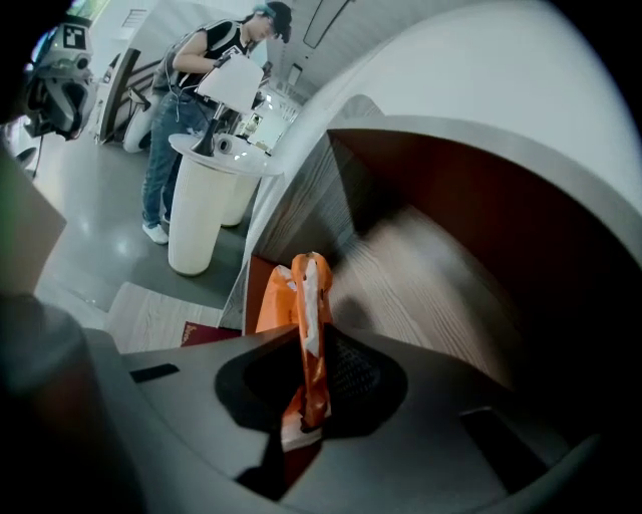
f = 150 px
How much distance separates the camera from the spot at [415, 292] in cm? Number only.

14.9

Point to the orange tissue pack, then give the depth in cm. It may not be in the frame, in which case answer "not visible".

[307, 292], 10.3 centimetres

